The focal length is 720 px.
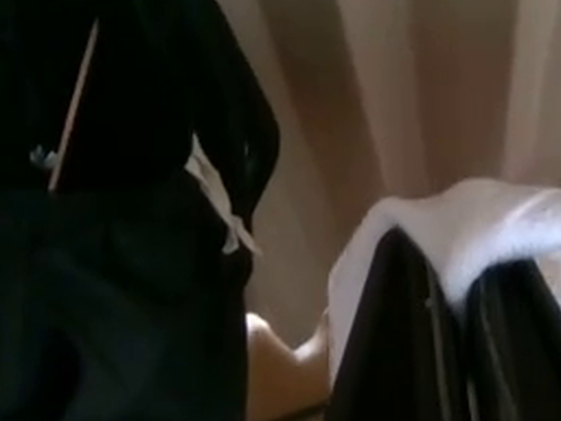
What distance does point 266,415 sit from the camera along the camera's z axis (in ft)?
4.51

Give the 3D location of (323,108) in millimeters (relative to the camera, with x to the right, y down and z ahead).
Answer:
(57, -125, 892)

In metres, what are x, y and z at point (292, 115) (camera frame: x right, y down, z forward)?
(0.019, -0.117, 0.893)

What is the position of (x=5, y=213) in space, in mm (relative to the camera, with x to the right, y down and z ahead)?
(-124, 2, 349)

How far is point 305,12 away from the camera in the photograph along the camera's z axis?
0.75m

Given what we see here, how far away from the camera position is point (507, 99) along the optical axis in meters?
0.93

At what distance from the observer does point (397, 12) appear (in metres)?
0.76

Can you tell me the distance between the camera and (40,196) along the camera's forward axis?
1.194 ft

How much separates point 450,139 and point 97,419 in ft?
2.31

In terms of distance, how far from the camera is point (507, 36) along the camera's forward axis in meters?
0.82

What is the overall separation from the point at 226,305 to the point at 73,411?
0.22 m

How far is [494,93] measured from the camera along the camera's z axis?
3.000 feet

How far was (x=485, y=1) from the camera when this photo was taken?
2.525 ft

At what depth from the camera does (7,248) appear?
1.163 feet

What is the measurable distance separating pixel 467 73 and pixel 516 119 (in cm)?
14.5
